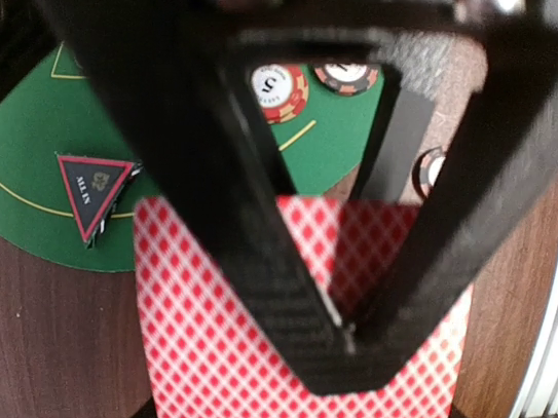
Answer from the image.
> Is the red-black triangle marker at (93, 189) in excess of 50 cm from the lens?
Nope.
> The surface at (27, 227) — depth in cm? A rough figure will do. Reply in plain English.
Looking through the camera, the surface at (27, 227) is about 21 cm away.
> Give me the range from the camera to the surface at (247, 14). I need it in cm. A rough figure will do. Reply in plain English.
The estimated depth of the surface at (247, 14) from the camera is 3 cm.
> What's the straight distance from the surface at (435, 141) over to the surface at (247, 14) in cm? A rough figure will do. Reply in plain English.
Measured in 3D, the distance from the surface at (435, 141) to the surface at (247, 14) is 20 cm.
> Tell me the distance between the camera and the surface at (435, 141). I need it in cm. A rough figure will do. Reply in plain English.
The camera sees the surface at (435, 141) at a depth of 20 cm.
